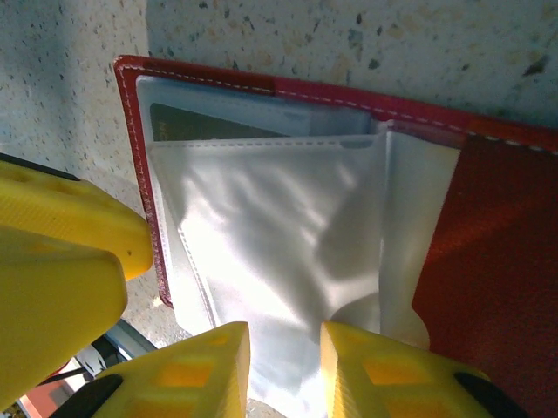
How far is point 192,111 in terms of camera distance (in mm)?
93

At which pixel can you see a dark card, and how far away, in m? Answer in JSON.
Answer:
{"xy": [225, 127], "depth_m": 0.087}

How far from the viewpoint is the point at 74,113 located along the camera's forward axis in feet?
0.497

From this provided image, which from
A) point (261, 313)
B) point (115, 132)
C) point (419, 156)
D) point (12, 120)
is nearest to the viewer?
point (419, 156)

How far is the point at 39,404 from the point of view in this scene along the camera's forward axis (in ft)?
1.748

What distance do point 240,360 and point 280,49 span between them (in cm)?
7.1

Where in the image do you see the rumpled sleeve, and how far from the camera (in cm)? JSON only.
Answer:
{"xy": [270, 234], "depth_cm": 8.8}

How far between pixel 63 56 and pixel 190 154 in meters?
0.092

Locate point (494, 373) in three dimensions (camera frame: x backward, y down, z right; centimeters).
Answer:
(-7.3, 3.5, 4.7)

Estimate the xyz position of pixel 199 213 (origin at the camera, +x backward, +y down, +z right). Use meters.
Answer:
(-0.101, 0.000, -0.024)

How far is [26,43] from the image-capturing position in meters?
0.153

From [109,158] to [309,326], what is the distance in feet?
0.370

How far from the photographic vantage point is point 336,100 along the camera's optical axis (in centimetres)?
7.0

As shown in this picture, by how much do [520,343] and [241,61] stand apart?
88 millimetres

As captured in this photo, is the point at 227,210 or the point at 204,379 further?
the point at 227,210

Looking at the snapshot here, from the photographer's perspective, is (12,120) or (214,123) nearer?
(214,123)

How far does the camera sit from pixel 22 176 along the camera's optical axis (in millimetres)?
102

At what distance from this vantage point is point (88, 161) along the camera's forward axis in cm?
16.2

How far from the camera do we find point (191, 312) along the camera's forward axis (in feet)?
0.440
